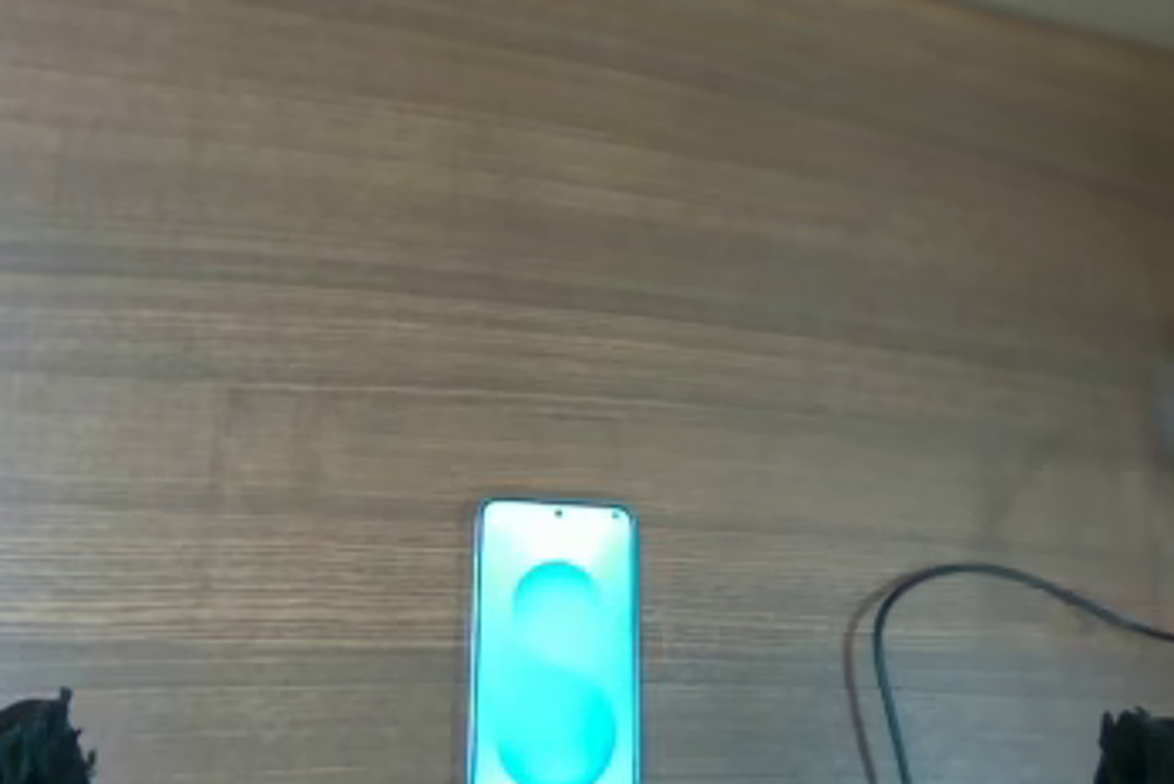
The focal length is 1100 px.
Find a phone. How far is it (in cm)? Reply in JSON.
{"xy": [556, 610], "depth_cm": 46.0}
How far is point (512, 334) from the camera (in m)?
0.500
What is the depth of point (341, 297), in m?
0.477
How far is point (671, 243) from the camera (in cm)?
54.4
